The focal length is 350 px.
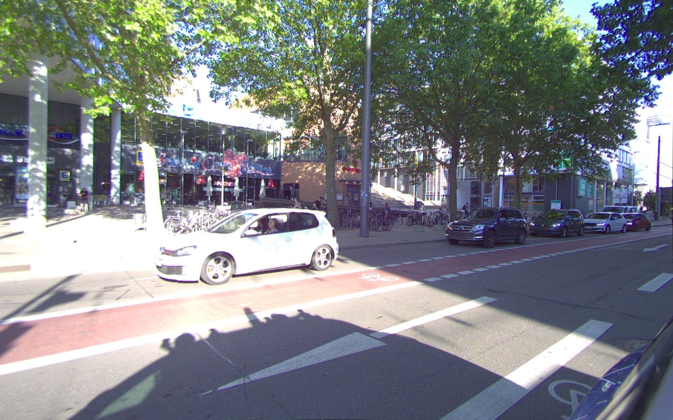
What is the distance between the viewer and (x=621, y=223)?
2443cm

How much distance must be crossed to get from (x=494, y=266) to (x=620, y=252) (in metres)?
6.84

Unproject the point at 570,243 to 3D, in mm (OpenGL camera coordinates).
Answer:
(10392, -1557, -15150)

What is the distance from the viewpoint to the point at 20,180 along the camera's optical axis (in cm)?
2771

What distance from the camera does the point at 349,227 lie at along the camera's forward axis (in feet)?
67.4

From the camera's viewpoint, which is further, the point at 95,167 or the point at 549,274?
the point at 95,167

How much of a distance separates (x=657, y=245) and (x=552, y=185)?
44.5 meters

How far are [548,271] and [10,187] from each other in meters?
41.7

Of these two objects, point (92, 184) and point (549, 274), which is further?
point (92, 184)

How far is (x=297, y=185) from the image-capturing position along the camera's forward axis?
161 feet

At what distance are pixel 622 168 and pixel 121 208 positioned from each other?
81641 mm

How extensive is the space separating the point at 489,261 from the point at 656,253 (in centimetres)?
718

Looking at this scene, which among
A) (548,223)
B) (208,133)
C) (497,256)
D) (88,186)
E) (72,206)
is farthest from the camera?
(208,133)

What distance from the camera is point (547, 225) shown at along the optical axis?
19968 millimetres

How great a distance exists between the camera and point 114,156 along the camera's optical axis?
34.0 m

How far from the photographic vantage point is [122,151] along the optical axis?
35370 millimetres

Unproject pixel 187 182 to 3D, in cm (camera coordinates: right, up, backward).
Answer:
(-1643, 259, -3940)

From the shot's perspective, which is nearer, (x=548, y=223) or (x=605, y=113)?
(x=548, y=223)

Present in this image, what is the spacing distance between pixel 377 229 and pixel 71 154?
2648 cm

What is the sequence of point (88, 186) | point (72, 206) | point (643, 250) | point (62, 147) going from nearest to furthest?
point (643, 250) → point (72, 206) → point (88, 186) → point (62, 147)

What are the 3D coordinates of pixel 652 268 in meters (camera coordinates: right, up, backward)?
(8.04, -1.52, -8.74)

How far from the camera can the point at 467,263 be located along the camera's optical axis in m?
9.36

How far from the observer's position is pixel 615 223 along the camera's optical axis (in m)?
23.9
